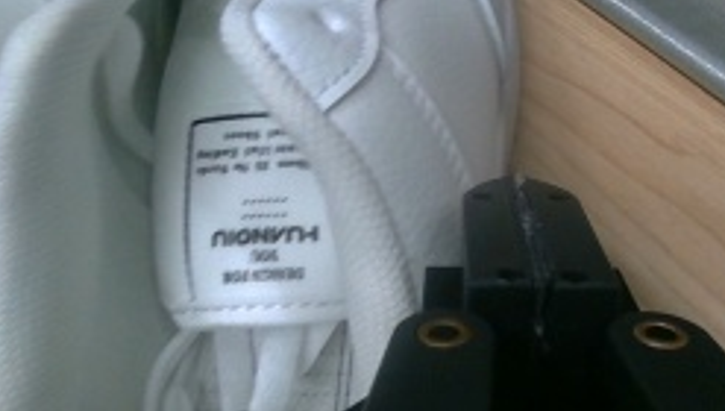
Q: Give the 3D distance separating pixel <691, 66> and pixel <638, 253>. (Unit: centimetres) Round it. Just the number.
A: 7
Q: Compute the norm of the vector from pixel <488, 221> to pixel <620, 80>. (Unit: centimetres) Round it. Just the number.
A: 13
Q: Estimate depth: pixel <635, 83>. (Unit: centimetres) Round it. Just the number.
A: 20
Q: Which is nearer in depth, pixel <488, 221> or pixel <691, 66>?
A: pixel <488, 221>
